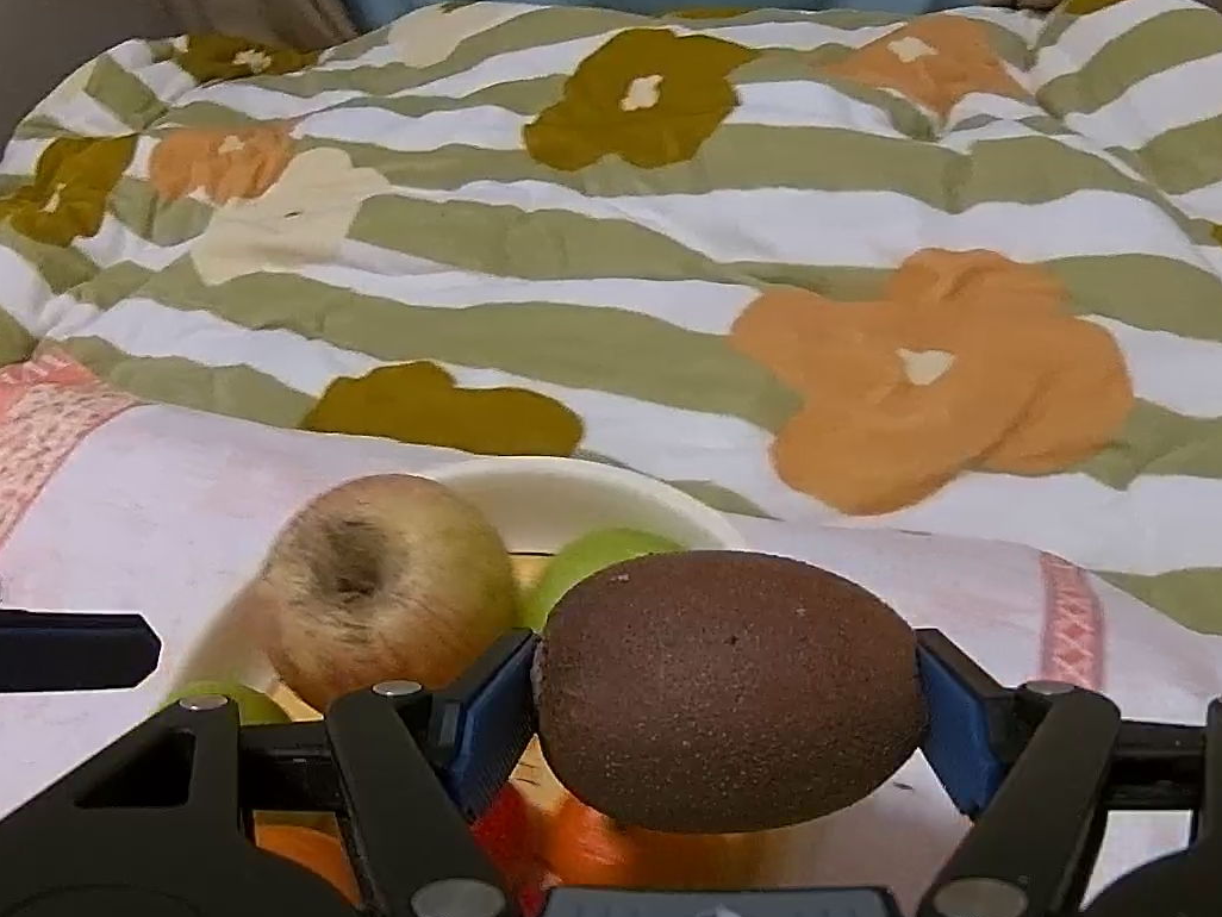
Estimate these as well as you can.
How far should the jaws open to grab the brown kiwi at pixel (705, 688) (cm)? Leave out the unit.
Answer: 5.4
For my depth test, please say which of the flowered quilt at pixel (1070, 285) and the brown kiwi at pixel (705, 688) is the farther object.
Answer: flowered quilt
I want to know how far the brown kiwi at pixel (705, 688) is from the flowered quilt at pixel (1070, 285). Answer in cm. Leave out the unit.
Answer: 57.9
